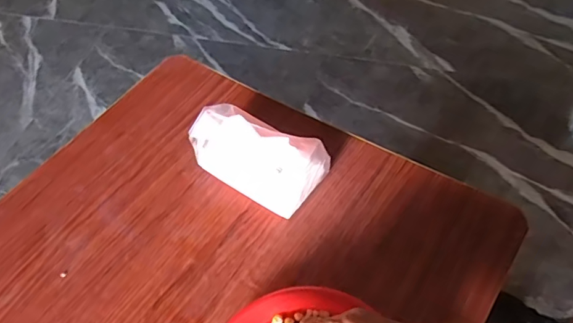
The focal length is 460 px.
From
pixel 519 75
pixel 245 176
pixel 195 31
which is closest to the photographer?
pixel 245 176

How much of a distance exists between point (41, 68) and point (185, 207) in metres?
1.347

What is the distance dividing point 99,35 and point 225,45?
51.3 cm

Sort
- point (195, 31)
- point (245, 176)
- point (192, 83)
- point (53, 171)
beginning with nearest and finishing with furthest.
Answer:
point (245, 176)
point (53, 171)
point (192, 83)
point (195, 31)

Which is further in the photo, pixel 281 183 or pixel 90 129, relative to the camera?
pixel 90 129

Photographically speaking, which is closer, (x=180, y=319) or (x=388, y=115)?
(x=180, y=319)

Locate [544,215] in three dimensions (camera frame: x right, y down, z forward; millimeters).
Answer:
(620, 130, 1128)

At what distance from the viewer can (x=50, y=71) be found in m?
1.617

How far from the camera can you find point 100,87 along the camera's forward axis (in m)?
1.540

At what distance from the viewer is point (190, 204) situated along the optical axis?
59.9 centimetres

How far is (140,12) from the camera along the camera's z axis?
1863 millimetres

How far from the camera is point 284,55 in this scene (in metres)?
1.654

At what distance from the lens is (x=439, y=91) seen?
4.801 ft

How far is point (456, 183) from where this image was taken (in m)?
0.575

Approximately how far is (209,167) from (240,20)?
1.333m

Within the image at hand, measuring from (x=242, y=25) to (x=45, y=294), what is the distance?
143.2cm

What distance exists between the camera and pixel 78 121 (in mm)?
1438

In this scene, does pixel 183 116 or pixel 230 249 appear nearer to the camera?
pixel 230 249

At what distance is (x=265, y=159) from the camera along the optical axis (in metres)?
0.543

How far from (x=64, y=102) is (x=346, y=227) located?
4.208 ft

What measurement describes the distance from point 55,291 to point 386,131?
3.377 ft

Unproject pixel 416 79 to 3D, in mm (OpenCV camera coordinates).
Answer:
(420, -266, 1507)

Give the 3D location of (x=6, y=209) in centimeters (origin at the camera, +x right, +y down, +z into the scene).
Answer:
(-38.3, 6.5, 60.6)
